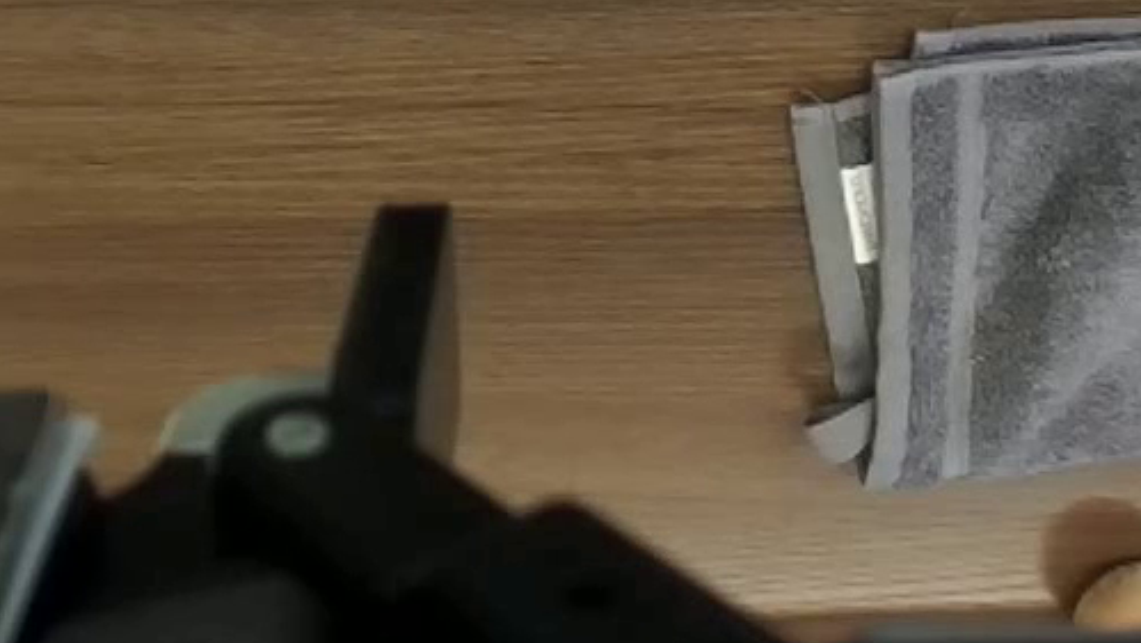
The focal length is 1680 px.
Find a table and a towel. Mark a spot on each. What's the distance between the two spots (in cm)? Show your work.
Table: pixel (613, 236), depth ~ 63.1 cm
Towel: pixel (1114, 259), depth ~ 60.0 cm
Offset in the image plane ~ 18.0 cm
Depth offset = 63.1 - 60.0 = 3.1 cm
Straight-line distance = sqrt(offset in the image plane**2 + depth offset**2) = sqrt(18.0**2 + 3.1**2) = 18.3 cm
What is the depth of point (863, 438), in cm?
64.1
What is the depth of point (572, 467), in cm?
66.1
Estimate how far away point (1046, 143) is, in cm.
60.0
